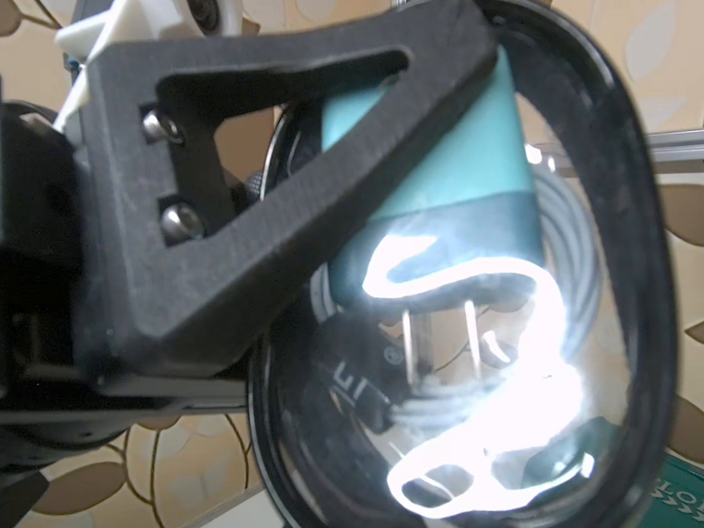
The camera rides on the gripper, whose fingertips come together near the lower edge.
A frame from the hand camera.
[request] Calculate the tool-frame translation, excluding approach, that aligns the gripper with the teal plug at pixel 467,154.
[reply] 2.1 cm to the right / 7.5 cm up
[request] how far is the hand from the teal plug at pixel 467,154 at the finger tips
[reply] 7.9 cm
